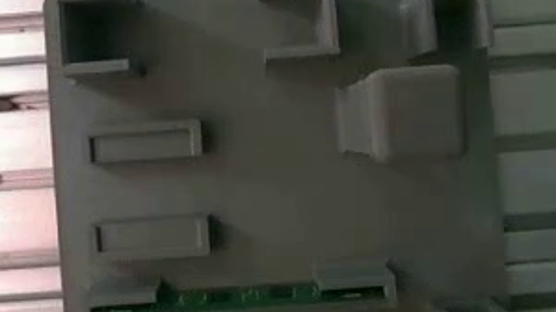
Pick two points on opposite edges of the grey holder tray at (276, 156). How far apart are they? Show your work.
True size ≈ 21.6 cm
Opposite edges: (58, 205), (496, 172)
Size in pixels = √((496 − 58)² + (205 − 172)²) = 439 px
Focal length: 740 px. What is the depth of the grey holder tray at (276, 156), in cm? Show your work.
Distance = focal length × true size / size in pixels = 740 × 21.6 / 439 = 36.4 cm
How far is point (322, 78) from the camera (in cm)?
36.3
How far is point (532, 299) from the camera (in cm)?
36.5
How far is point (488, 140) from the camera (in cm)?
36.3
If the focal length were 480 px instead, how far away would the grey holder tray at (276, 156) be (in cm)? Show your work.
Distance = focal length × true size / size in pixels = 480 × 21.6 / 439 = 23.6 cm
